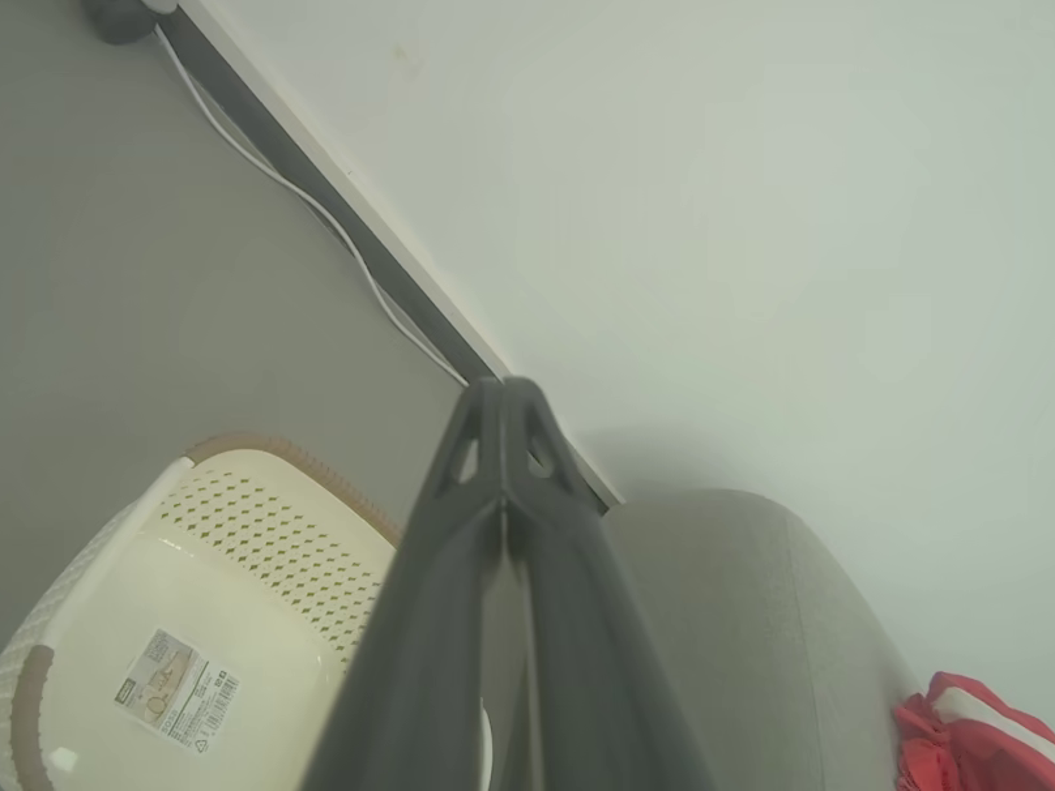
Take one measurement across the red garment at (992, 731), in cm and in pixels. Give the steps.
Physical span ≈ 12.9 cm
Opposite edges: (901, 731), (1051, 731)
Apparent span = 1051 − 901 = 150 px
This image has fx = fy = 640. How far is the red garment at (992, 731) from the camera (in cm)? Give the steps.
Distance = focal length × physical span ÷ apparent span = 640 × 12.9 ÷ 150 = 55.0 cm
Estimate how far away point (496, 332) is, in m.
0.868
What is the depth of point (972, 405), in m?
0.760
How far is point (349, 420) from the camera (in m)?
0.713
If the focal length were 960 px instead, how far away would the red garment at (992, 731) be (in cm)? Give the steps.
Distance = focal length × physical span ÷ apparent span = 960 × 12.9 ÷ 150 = 82.6 cm
